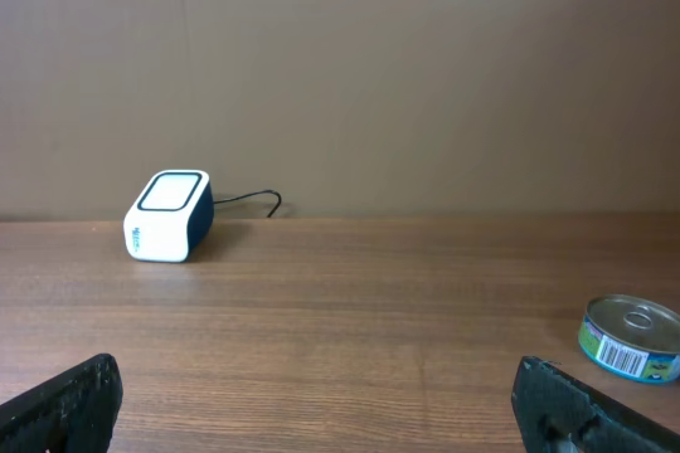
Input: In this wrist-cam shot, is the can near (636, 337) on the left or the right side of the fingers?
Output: right
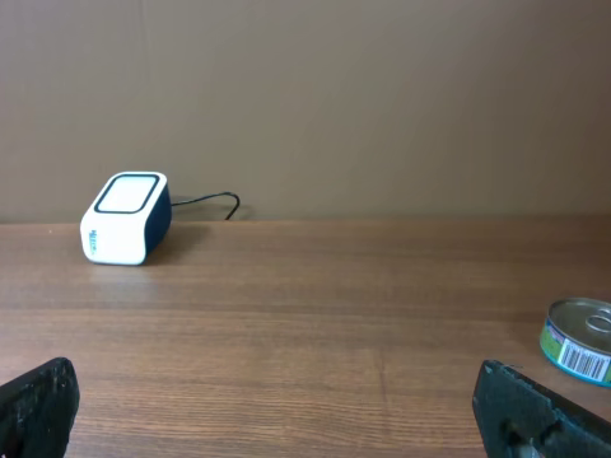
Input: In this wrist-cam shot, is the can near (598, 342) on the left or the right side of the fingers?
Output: right
